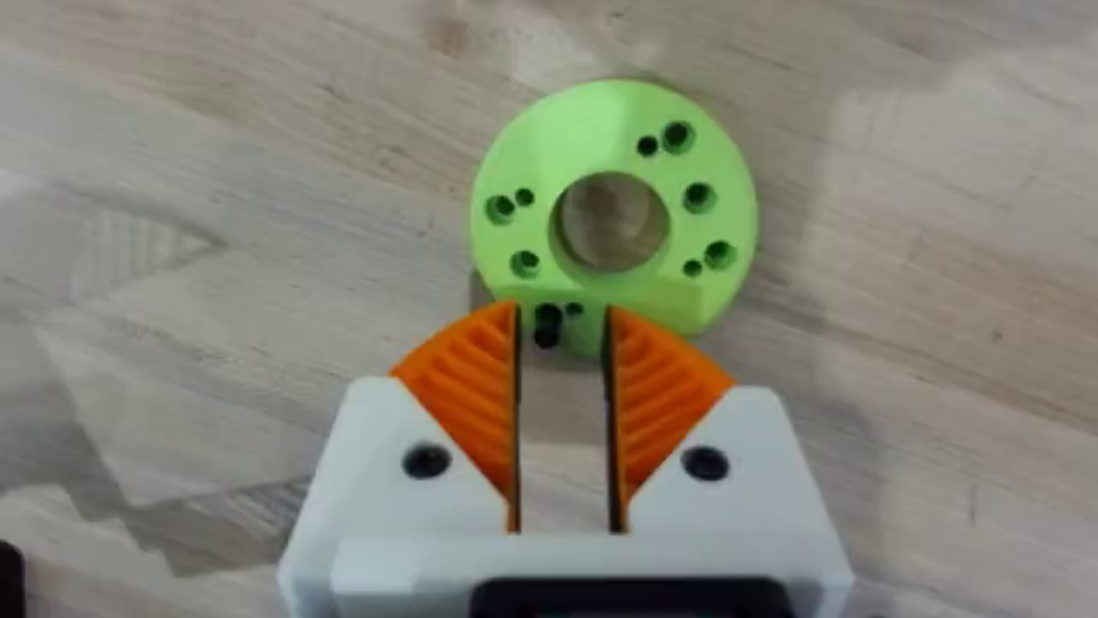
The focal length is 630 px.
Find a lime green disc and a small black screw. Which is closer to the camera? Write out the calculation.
Lime green disc: pixel (620, 126), depth: about 18.4 cm
Small black screw: pixel (429, 455), depth: about 14.6 cm
Comparison: 14.6 < 18.4
Closer to the camera: small black screw
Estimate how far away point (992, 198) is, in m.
0.198
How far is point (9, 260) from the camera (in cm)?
24.5
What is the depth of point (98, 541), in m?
0.296
